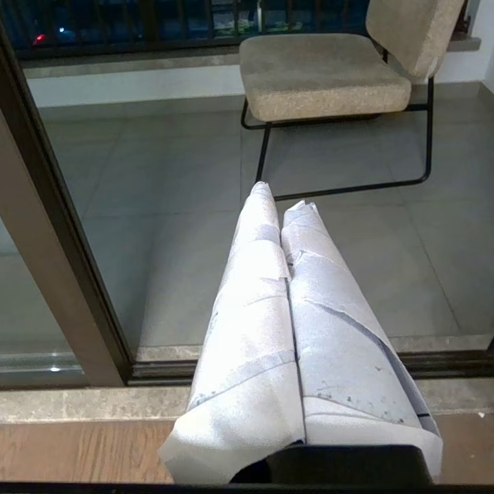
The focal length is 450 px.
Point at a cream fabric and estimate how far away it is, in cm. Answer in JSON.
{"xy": [318, 76], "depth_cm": 151.5}
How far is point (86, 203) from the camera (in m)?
1.73
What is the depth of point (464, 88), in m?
2.17
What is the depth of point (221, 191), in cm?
174.1
